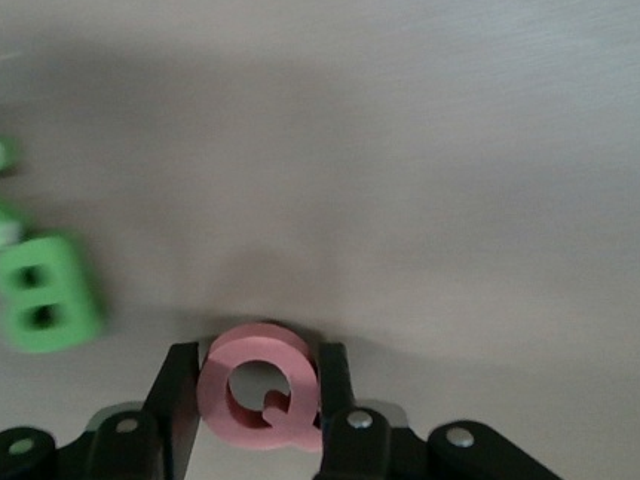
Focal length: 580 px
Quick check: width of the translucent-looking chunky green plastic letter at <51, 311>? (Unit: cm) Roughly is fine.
A gripper closing on the translucent-looking chunky green plastic letter at <51, 311> needs an opening of about 2 cm.
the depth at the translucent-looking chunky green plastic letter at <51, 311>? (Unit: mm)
Measured from the camera, the translucent-looking chunky green plastic letter at <51, 311> is 162 mm away.
